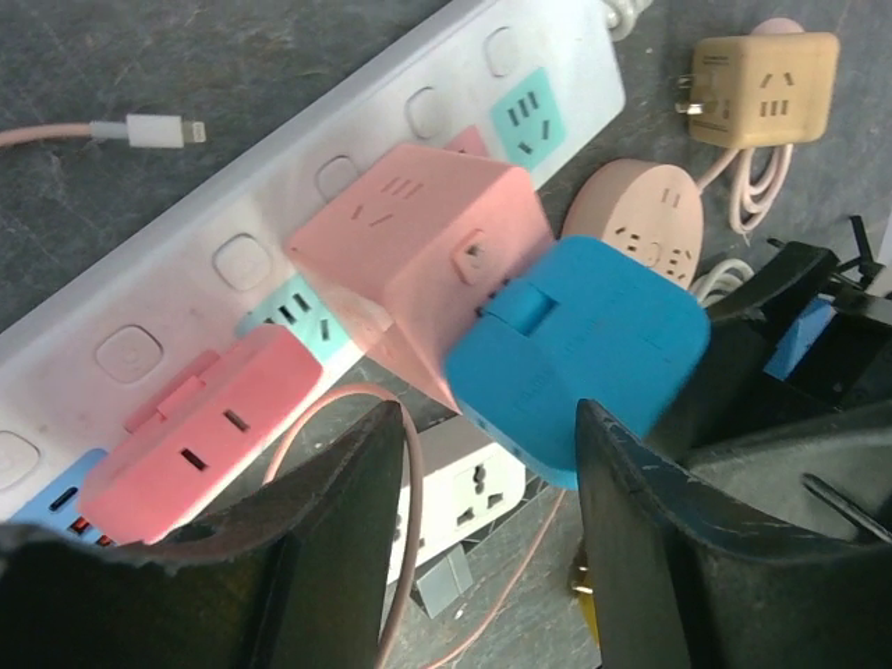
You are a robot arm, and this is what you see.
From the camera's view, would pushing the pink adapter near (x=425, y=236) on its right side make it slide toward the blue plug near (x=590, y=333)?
No

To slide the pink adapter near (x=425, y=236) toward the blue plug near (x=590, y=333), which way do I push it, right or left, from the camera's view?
Right

